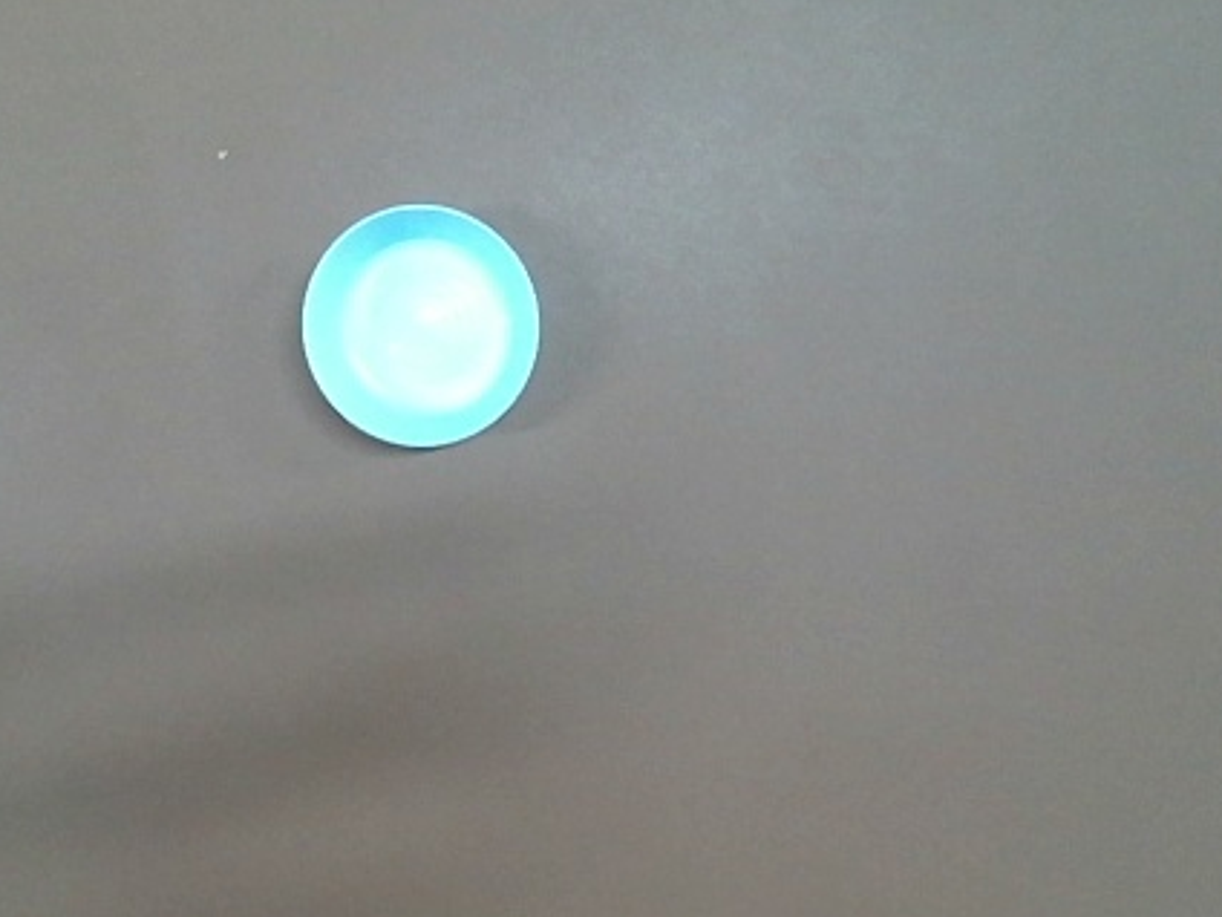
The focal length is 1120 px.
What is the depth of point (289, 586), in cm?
63.5
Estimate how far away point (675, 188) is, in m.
0.589
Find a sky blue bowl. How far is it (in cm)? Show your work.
Pixel: (419, 307)
Edges: (420, 206), (420, 445)
Apparent span = 445 − 206 = 239 px
Actual span ≈ 12.3 cm
Depth = focal length × actual span / apparent span = 1120 × 12.3 / 239 = 57.6 cm
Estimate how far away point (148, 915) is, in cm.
67.9
